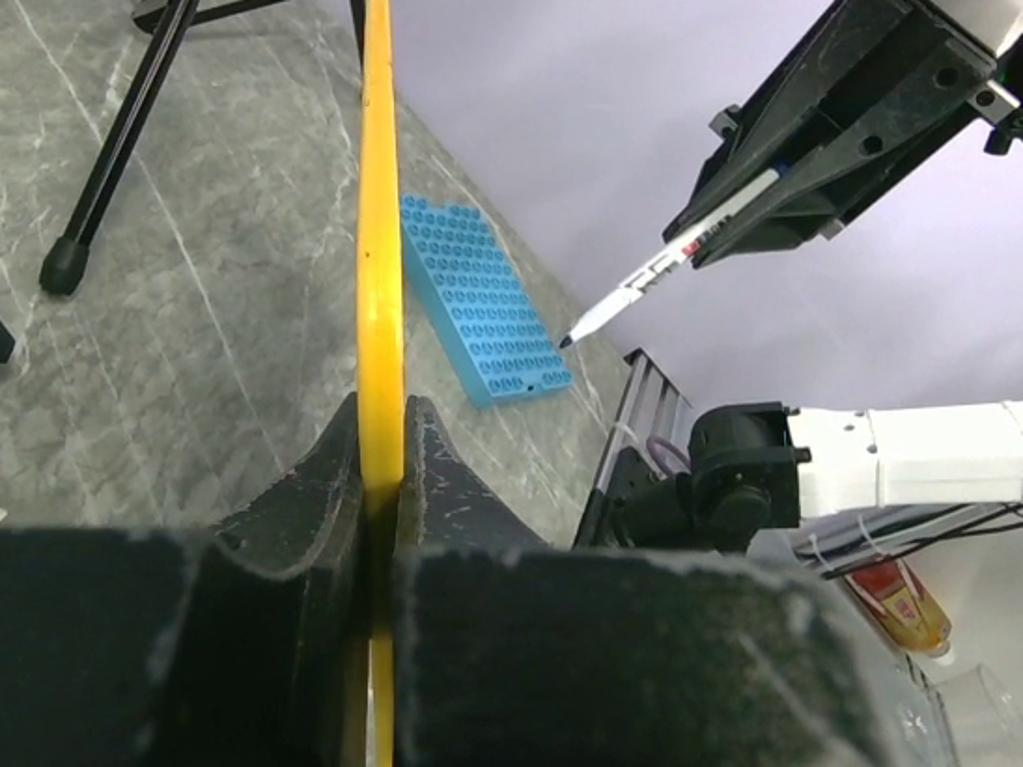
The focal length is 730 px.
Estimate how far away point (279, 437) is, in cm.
40.0
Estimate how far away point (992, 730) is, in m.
0.773
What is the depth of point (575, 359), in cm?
70.6
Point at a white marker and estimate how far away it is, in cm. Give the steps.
Pixel: (687, 243)
Edges: (561, 347), (775, 172)
Size in pixels = sqrt((775 - 561)^2 + (347 - 172)^2) = 276 px
Actual size ≈ 11.9 cm
Distance = focal length * actual size / size in pixels = 730 * 11.9 / 276 = 31.5 cm
